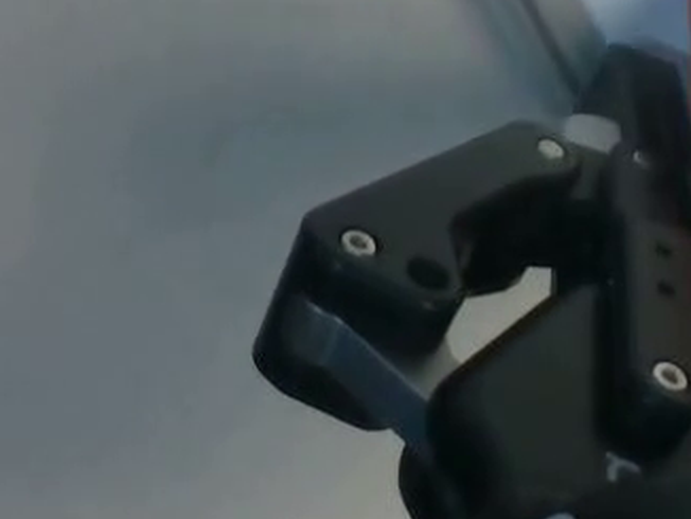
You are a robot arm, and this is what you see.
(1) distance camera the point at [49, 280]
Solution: 338 millimeters
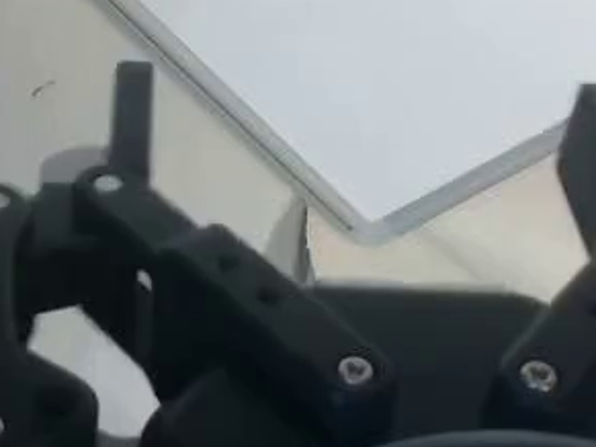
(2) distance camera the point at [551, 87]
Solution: 655 millimeters
